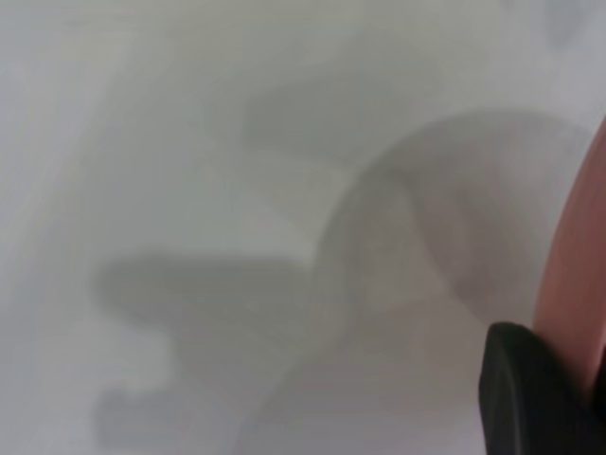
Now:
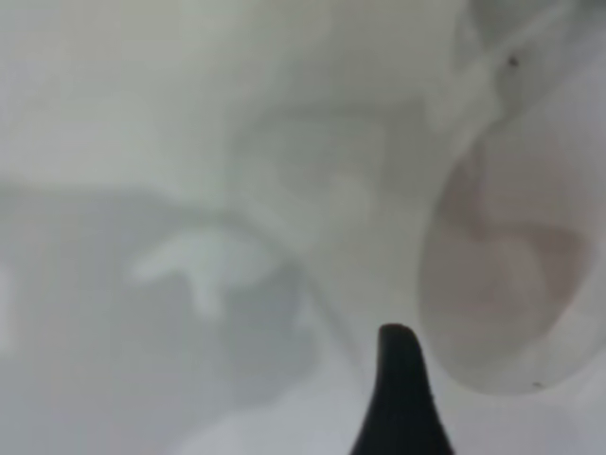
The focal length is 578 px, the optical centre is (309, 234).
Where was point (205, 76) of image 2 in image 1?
[257, 99]
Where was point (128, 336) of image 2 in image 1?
[266, 353]
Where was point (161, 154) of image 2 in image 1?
[241, 184]
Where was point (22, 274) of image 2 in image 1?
[161, 327]
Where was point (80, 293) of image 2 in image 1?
[214, 328]
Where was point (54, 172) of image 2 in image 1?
[158, 231]
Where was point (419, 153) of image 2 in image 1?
[486, 93]
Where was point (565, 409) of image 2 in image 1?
out of view
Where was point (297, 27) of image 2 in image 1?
[325, 20]
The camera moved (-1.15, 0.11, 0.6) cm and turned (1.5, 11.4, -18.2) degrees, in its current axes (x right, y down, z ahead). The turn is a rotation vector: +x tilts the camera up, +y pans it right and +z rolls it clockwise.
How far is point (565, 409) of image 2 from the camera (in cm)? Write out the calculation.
In image 1: out of view, so can't triangulate
Estimated depth: about 35.1 cm
